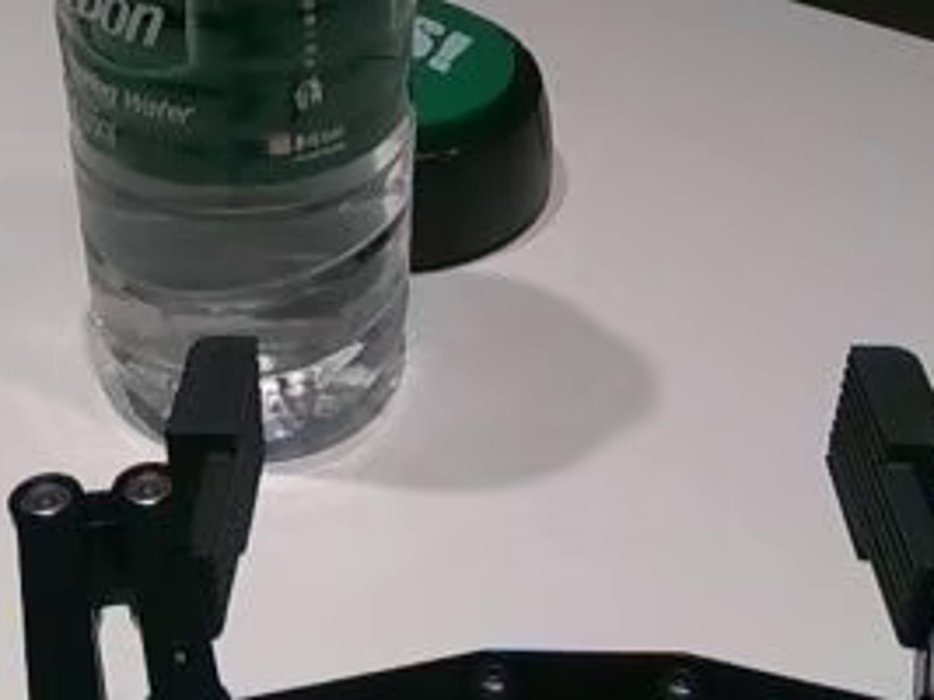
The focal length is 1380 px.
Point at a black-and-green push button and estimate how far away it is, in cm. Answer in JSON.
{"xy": [477, 89], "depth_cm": 34.1}
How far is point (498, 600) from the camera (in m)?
0.263
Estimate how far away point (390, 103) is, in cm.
25.2
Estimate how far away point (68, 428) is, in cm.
29.2
